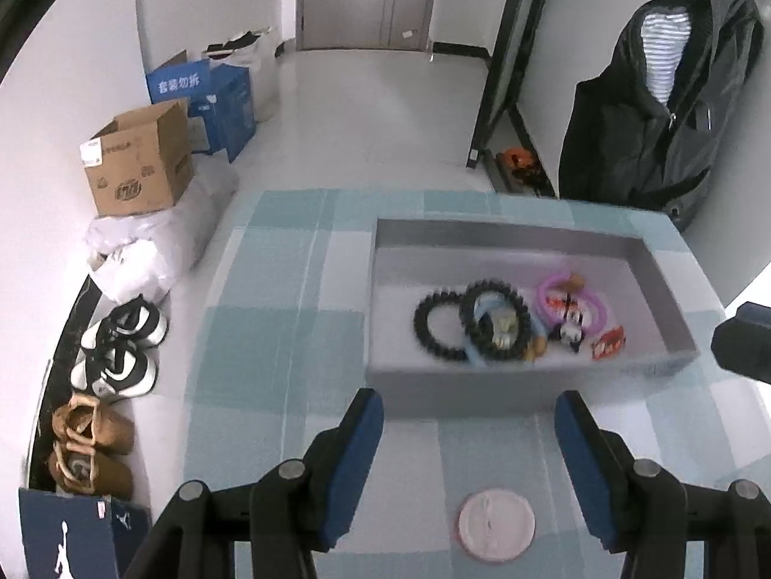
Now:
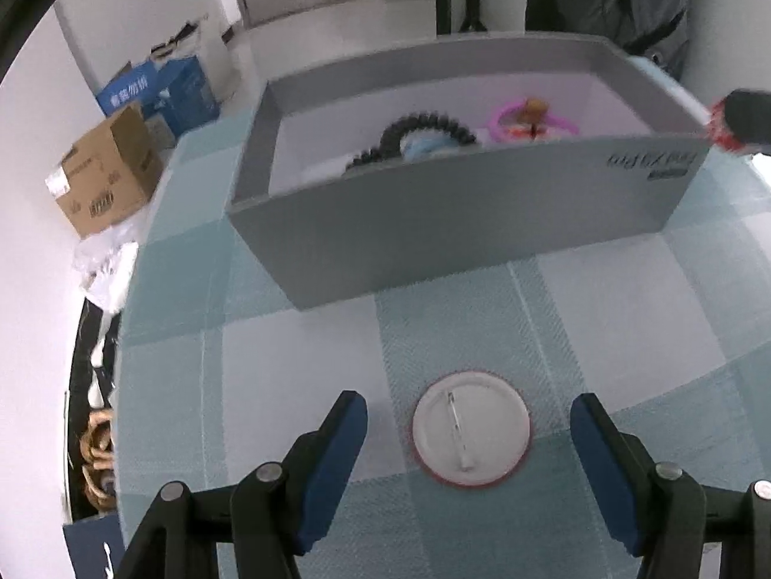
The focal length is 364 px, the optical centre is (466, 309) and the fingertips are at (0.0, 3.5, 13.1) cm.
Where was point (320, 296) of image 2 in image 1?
[396, 416]
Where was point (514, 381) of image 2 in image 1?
[529, 499]
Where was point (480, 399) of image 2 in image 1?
[505, 507]
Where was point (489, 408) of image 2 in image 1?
[510, 513]
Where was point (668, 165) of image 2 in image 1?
[668, 366]
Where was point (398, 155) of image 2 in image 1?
[471, 315]
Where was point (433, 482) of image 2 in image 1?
[467, 557]
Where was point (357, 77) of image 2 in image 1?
[445, 228]
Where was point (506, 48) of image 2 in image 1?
[568, 236]
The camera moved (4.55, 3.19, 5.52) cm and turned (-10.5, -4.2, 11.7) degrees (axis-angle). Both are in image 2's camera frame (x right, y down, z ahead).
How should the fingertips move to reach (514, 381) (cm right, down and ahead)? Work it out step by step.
Same point in image 1: (529, 499)
Lens distortion: too large to triangulate
Estimated depth ≈ 13.0 cm
Right of the camera = (x − centre x) × depth / focal length = (514 − 466) × 13.0 / 364 = 1.7 cm
Down from the camera = (y − centre y) × depth / focal length = (381 − 309) × 13.0 / 364 = 2.6 cm
Offset = (right, down, depth) − fingertips = (1.7, 2.6, 13.0) − (0.0, 3.5, 13.1) = (1.7, -0.9, -0.1) cm
Would the fingertips close on that exact spot? yes
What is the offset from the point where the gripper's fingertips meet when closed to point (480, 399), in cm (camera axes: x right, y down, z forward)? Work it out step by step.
Same point in image 1: (505, 507)
Lens distortion: too large to triangulate
Estimated depth ≈ 12.4 cm
Right of the camera = (x − centre x) × depth / focal length = (480 − 466) × 12.4 / 364 = 0.5 cm
Down from the camera = (y − centre y) × depth / focal length = (399 − 309) × 12.4 / 364 = 3.1 cm
Offset = (right, down, depth) − fingertips = (0.5, 3.1, 12.4) − (0.0, 3.5, 13.1) = (0.5, -0.4, -0.7) cm
Would the fingertips close on that exact spot? yes
